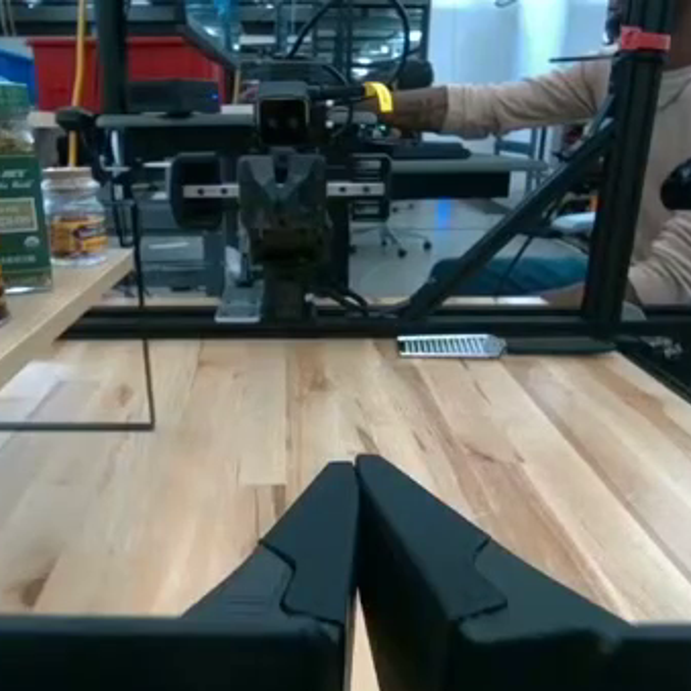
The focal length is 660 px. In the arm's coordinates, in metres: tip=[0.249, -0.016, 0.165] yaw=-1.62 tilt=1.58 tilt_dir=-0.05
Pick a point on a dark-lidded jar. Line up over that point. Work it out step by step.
Dark-lidded jar: pixel (13, 170)
Spot straight below the gripper: below the picture
Offset right in the picture ≈ -0.168 m
Offset up in the picture ≈ 0.272 m
Picture right, in the arm's axes = (cos(yaw), sin(yaw)) = (cos(-1.62), sin(-1.62)) = (-0.049, -0.999)
Picture up, in the arm's axes = (-sin(yaw), cos(yaw)) = (0.999, -0.049)
Move = offset right * picture right + offset up * picture up = -0.168 * (-0.049, -0.999) + 0.272 * (0.999, -0.049) = (0.280, 0.155) m
New position = tip + move = (0.249, -0.016) + (0.280, 0.155) = (0.529, 0.139) m
Length of the move = sqrt(0.280^2 + 0.155^2) = 0.320 m
Lined up to begin with (within 0.02 m)? 0.320 >= 0.02, so no
